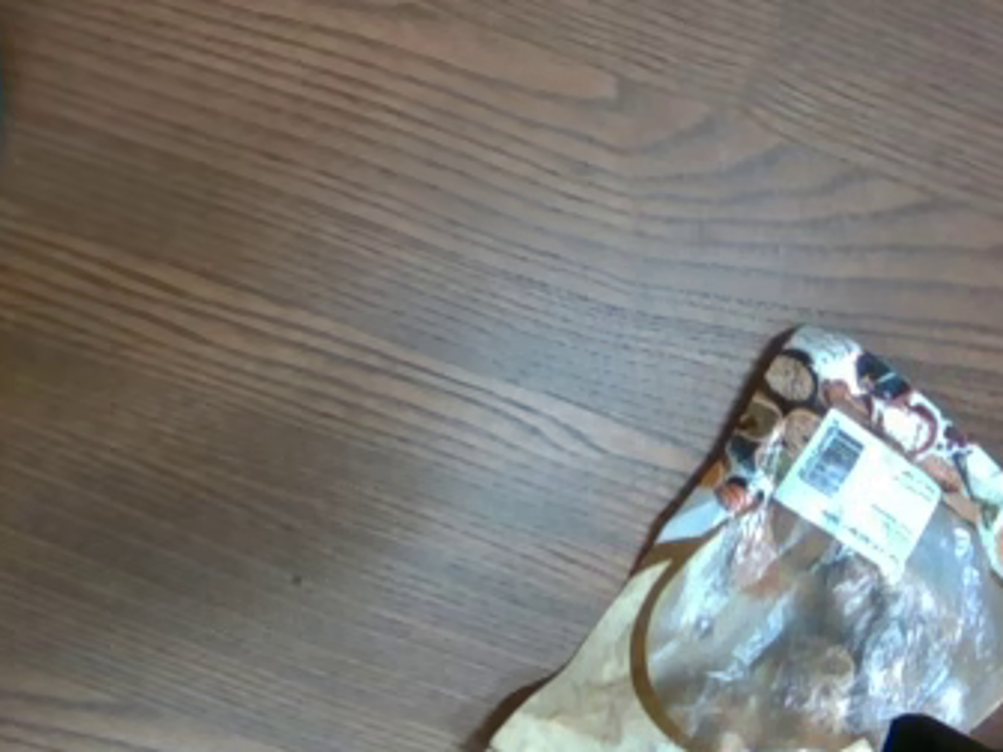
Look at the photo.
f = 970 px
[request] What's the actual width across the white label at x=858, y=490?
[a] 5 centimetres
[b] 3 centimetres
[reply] a
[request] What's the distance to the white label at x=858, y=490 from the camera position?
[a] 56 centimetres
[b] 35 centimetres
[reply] b
